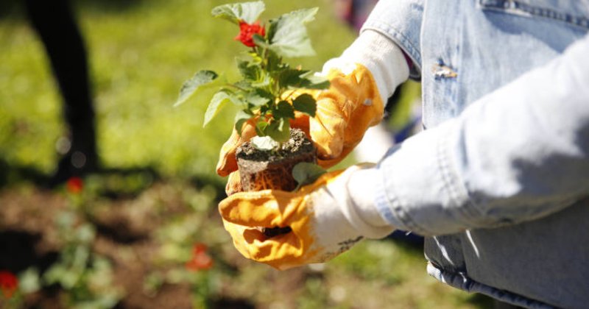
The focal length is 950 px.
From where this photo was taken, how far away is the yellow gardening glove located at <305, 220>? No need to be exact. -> About 108 centimeters.
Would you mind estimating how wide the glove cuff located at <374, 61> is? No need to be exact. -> About 9 centimeters.
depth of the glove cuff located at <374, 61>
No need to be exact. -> About 125 centimeters.
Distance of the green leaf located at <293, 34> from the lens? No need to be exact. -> About 106 centimeters.
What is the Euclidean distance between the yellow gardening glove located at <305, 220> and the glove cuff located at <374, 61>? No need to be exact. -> About 27 centimeters.
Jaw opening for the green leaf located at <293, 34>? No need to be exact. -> About 5 centimeters.
